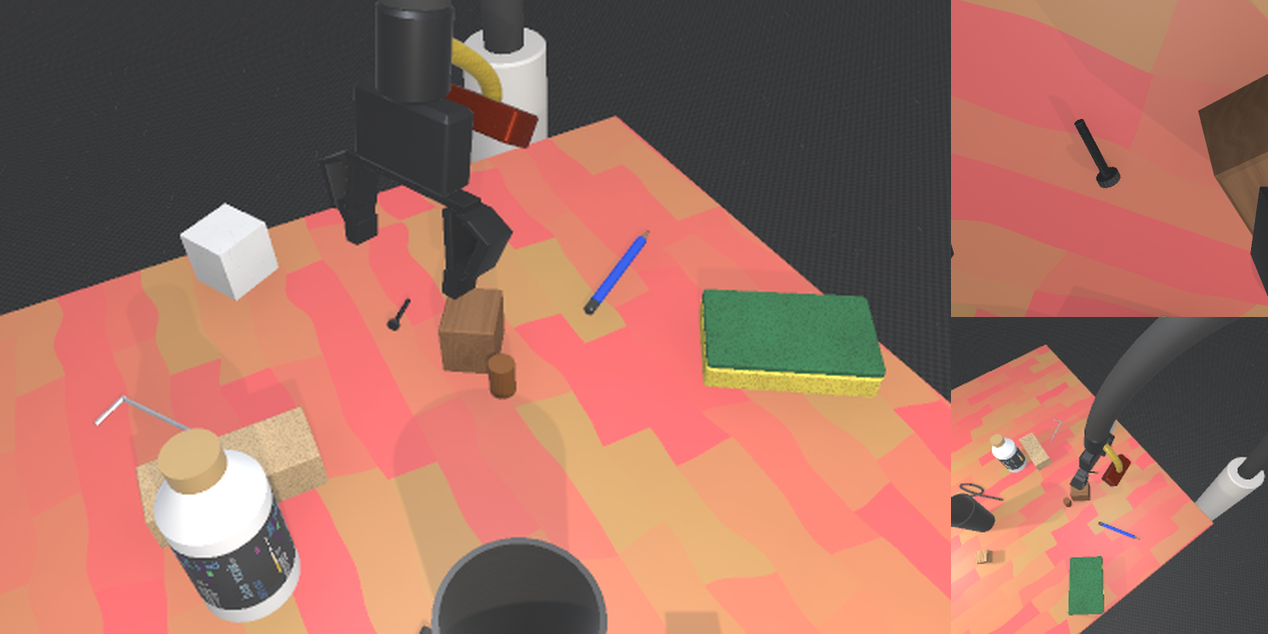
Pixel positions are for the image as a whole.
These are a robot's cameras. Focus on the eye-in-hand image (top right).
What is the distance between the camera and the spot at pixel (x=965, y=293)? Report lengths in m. In camera coordinates, the spot at pixel (x=965, y=293) has a depth of 0.212 m.
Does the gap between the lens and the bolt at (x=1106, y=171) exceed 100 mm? Yes
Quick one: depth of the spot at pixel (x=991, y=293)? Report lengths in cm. The spot at pixel (x=991, y=293) appears at a camera distance of 21.1 cm.
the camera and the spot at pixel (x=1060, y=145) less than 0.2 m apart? Yes
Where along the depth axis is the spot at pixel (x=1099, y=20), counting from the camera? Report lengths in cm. The spot at pixel (x=1099, y=20) sits 12.1 cm from the camera.
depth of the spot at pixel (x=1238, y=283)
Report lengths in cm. The spot at pixel (x=1238, y=283) sits 19.2 cm from the camera.
